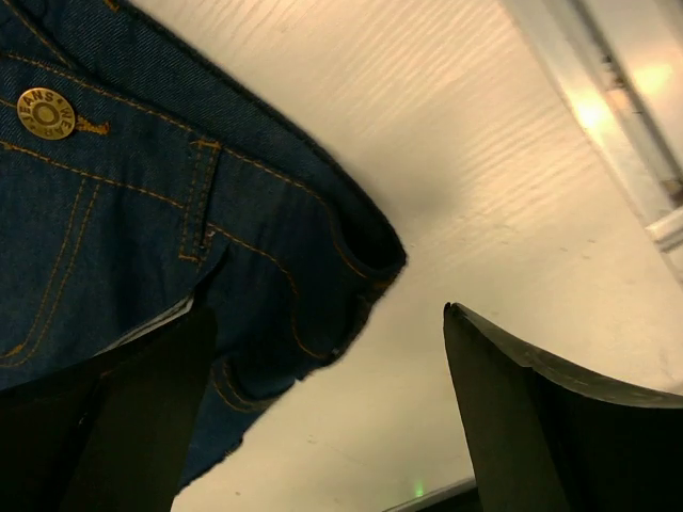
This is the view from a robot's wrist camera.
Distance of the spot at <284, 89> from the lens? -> 0.17 m.
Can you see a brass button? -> Yes.
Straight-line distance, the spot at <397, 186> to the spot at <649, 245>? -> 0.12 m.
